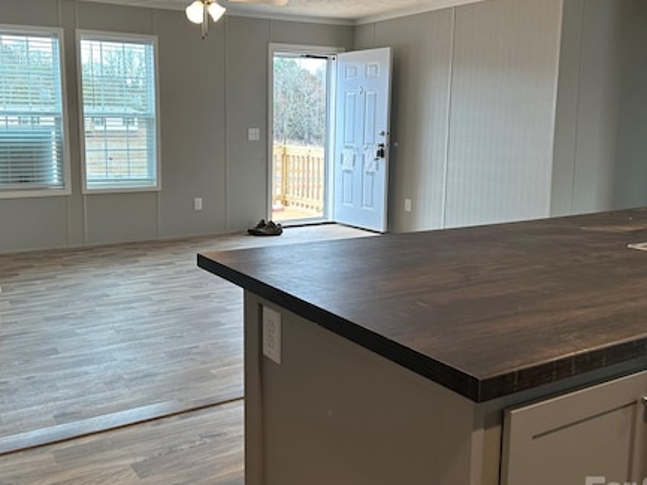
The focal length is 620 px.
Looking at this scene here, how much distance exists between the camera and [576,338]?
114 centimetres

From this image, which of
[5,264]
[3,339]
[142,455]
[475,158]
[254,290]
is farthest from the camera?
[475,158]

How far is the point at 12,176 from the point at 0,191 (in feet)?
0.59

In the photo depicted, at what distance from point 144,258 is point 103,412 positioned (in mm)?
3084

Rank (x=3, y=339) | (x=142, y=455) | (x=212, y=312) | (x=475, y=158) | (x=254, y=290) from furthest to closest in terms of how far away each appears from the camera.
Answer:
1. (x=475, y=158)
2. (x=212, y=312)
3. (x=3, y=339)
4. (x=142, y=455)
5. (x=254, y=290)

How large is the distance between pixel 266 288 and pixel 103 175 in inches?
203

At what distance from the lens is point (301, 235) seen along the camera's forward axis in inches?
280

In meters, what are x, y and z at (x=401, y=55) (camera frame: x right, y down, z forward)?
(0.86, -2.09, 6.95)

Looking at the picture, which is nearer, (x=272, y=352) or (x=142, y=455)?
(x=272, y=352)

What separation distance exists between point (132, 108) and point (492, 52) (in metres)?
3.57

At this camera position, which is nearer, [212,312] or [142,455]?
[142,455]

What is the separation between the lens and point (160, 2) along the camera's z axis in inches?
238

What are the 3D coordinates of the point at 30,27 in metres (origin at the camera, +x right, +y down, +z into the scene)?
(-2.70, -1.98, 5.41)

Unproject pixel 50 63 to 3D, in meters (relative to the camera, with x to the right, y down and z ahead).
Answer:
(-2.59, -1.70, 5.60)

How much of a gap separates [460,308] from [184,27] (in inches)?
229

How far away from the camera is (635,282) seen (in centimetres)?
155

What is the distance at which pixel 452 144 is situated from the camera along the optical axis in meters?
6.51

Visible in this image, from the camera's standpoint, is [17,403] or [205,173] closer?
[17,403]

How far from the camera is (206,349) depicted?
353 cm

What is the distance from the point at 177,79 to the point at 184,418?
4.48 meters

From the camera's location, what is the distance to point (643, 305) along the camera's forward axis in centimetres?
136

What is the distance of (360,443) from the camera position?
129cm

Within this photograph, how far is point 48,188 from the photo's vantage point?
19.0 ft
